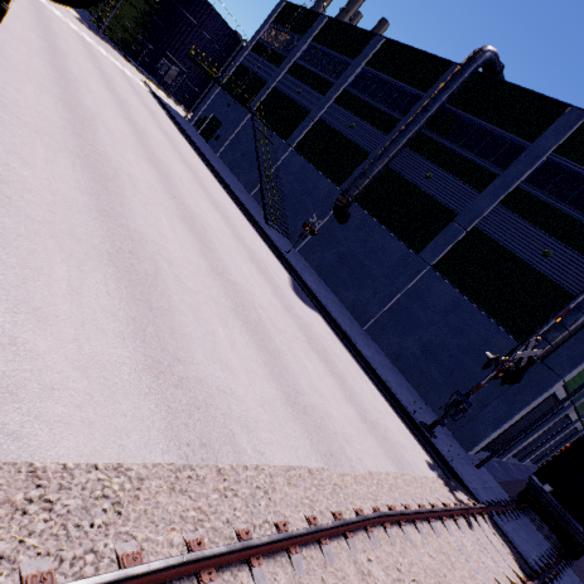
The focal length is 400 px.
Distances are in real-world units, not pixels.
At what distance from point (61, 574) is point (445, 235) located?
71.8ft

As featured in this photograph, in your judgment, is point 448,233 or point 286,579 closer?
point 286,579

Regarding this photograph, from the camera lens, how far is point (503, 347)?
18.6 m

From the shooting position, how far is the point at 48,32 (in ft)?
77.2

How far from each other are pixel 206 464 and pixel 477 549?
8.56m

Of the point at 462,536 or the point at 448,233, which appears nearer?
the point at 462,536

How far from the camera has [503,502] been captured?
1558 cm

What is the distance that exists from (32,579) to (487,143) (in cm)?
2563

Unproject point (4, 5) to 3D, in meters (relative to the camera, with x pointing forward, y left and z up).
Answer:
(15.93, 11.42, 11.34)

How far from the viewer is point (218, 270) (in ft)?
41.6

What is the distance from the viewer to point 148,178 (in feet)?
48.9

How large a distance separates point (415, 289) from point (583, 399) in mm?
11362

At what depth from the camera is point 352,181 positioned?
2525cm

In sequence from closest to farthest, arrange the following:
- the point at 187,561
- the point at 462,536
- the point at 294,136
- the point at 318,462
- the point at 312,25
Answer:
1. the point at 187,561
2. the point at 318,462
3. the point at 462,536
4. the point at 294,136
5. the point at 312,25

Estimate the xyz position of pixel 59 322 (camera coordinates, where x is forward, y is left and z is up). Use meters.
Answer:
(5.57, 3.27, -0.43)

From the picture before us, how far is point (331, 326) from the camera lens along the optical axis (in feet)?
60.6

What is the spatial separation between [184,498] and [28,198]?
20.6 ft

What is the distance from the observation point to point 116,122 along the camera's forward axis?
59.8ft

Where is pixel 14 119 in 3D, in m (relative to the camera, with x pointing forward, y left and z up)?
(9.92, 6.91, 4.28)

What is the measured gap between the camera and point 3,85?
1119 cm

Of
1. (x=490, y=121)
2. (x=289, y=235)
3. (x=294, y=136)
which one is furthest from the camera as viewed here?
(x=294, y=136)

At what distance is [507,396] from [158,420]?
16666 mm

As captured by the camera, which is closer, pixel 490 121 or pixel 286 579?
pixel 286 579
